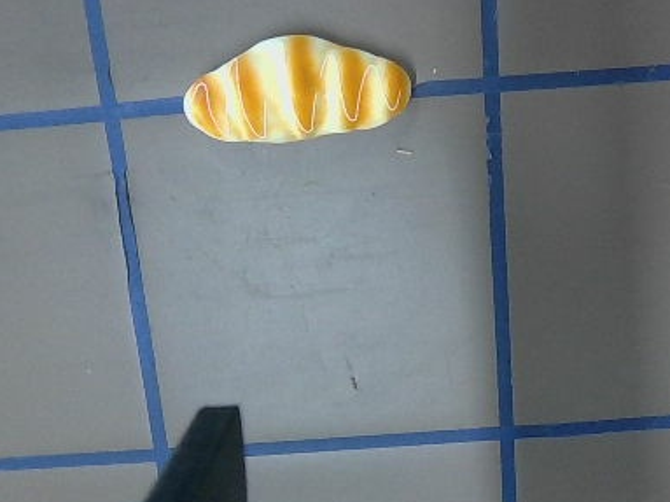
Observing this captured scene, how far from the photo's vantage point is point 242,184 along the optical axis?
533 mm

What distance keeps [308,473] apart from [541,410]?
16.8 centimetres

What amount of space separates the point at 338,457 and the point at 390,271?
0.460 ft

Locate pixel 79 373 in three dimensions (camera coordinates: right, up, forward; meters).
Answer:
(-0.171, -0.082, 0.582)

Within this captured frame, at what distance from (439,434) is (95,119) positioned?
0.308 meters

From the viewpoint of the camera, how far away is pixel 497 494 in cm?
57.6

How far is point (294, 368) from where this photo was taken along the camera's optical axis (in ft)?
1.854

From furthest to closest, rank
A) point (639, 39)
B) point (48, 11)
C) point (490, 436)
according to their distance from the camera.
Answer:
point (490, 436), point (48, 11), point (639, 39)

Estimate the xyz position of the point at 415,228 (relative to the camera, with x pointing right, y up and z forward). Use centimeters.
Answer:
(5.2, 1.5, 52.9)

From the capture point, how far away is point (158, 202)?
54.2 cm

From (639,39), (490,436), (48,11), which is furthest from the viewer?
(490,436)

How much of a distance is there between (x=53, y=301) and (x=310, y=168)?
19.5 cm

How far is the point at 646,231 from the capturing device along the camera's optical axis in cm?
51.3

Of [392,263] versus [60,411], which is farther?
[60,411]

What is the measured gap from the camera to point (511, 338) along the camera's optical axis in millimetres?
543

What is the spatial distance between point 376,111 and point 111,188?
182 millimetres

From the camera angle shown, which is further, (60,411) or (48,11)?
(60,411)

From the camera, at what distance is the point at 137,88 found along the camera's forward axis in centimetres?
52.3

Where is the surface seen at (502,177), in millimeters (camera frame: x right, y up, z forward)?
(107, 47, 514)

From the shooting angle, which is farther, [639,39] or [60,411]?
[60,411]

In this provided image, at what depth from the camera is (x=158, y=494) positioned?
11.7 cm

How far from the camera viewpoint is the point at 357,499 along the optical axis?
588 mm

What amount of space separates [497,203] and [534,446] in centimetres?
17.6
